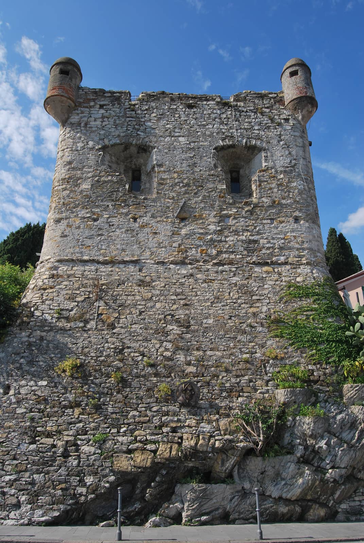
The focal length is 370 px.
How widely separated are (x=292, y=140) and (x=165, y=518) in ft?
33.5

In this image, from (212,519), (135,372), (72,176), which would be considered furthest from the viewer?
(72,176)

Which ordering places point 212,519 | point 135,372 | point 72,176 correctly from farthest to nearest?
point 72,176
point 135,372
point 212,519

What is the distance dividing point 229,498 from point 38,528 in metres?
3.48

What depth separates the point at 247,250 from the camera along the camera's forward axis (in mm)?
9711

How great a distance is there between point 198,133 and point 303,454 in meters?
8.79

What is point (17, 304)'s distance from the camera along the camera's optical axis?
9.06 m

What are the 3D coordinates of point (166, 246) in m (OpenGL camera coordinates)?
(-0.40, 0.64, -9.64)

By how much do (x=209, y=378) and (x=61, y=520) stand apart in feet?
12.6

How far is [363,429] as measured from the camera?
7602 millimetres

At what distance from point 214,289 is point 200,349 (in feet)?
5.13

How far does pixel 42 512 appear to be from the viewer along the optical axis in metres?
6.73

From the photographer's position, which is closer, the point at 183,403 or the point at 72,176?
the point at 183,403

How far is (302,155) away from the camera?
36.1ft

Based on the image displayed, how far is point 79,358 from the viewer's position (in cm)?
822

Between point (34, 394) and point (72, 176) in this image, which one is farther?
point (72, 176)

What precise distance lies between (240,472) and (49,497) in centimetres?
368

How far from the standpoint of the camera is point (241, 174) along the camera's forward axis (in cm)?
1135

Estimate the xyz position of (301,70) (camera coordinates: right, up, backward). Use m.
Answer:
(3.77, 6.36, -11.62)

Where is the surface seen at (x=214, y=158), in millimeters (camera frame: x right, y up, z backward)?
(940, 3300, -10727)

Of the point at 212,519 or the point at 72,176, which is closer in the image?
the point at 212,519

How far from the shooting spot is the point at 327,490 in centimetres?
722

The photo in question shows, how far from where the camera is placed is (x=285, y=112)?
11.5 meters
